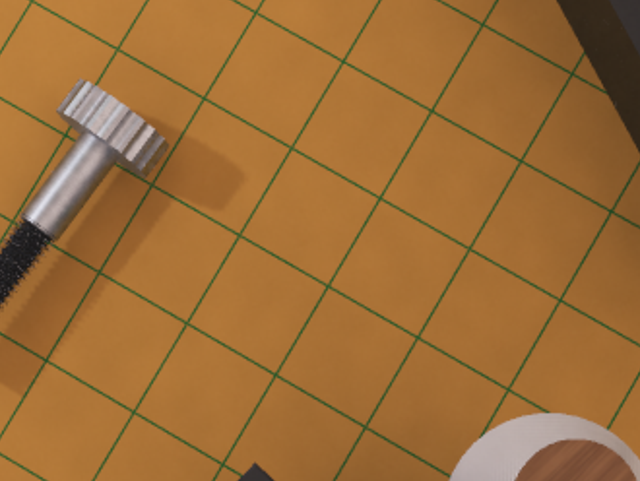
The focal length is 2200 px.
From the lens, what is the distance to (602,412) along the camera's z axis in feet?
2.45

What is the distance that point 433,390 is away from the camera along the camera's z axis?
75.1cm

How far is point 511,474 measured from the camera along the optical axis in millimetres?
570

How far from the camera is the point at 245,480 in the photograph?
54.5 cm

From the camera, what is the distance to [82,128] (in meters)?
0.74

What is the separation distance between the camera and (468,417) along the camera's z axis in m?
0.75
